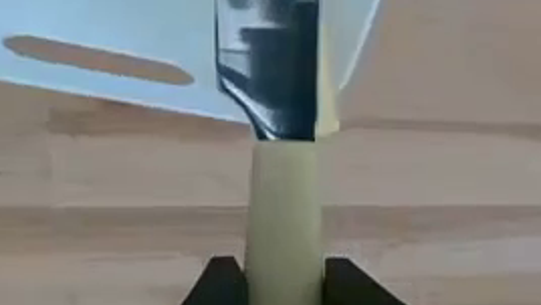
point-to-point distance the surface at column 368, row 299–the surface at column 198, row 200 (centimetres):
22.2
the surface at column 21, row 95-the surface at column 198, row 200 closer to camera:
surface at column 21, row 95
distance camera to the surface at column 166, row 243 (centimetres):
31.1
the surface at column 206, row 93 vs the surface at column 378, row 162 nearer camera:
surface at column 206, row 93
